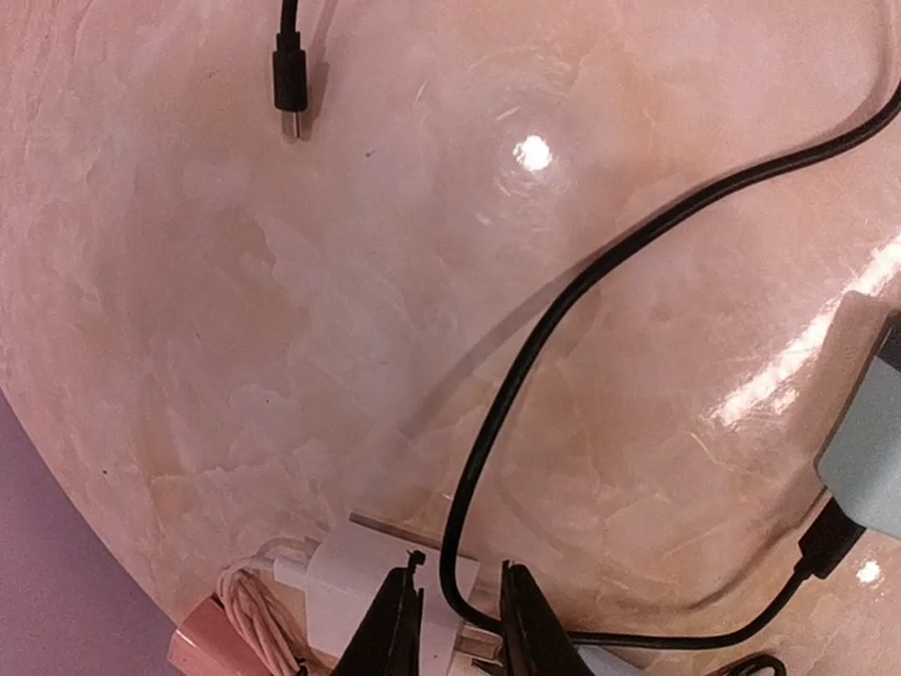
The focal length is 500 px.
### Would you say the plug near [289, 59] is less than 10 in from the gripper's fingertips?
Yes.

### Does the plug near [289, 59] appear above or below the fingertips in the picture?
Above.

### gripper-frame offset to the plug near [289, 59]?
Left: 1.5 in, then up: 4.0 in, then forward: 2.2 in.

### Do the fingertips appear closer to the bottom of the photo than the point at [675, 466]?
Yes.

